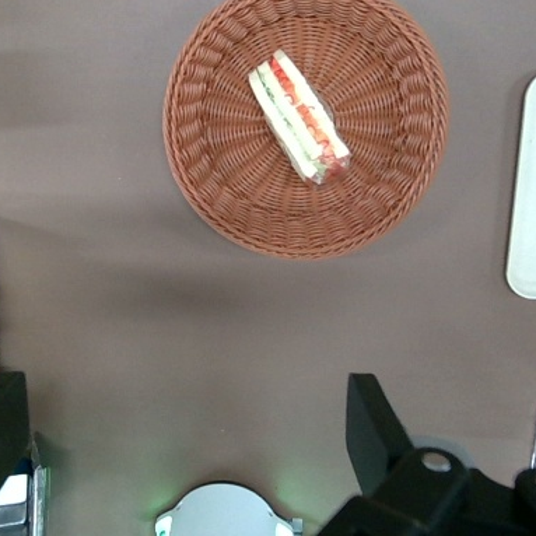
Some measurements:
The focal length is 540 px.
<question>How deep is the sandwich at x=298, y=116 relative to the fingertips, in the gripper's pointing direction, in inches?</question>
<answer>14.8 in.</answer>
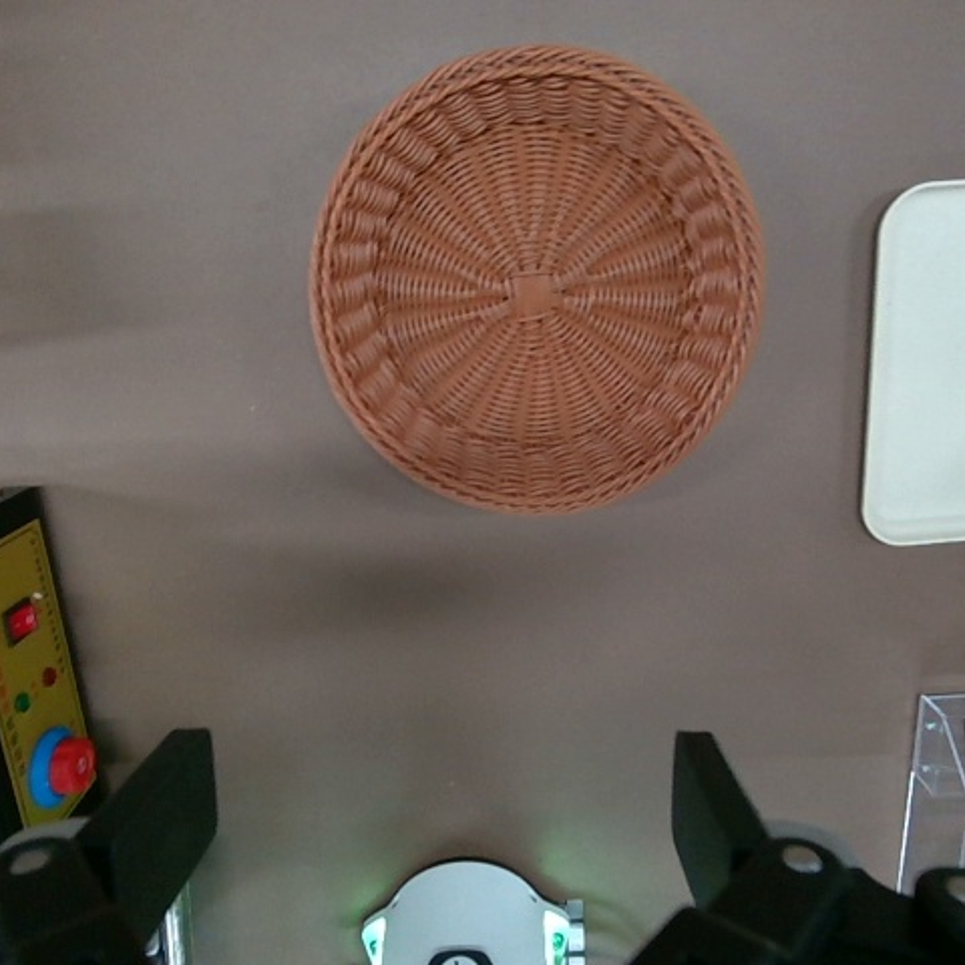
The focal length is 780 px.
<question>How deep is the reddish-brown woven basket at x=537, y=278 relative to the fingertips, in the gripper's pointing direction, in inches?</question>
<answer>15.9 in.</answer>
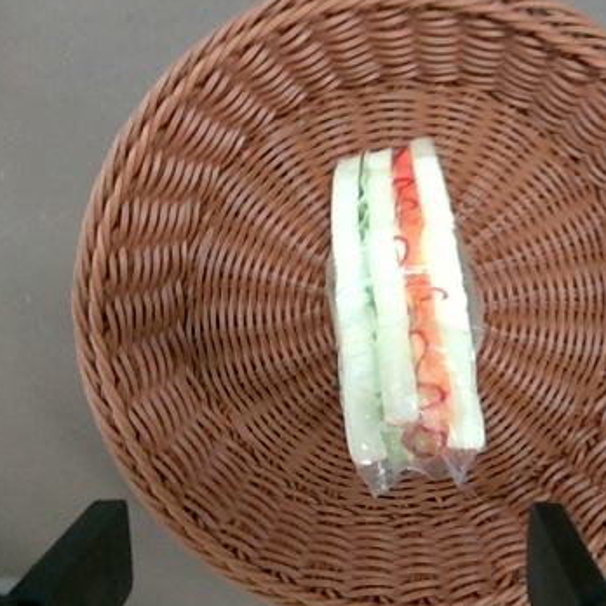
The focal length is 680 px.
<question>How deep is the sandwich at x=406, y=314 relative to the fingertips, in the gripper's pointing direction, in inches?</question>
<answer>3.3 in.</answer>
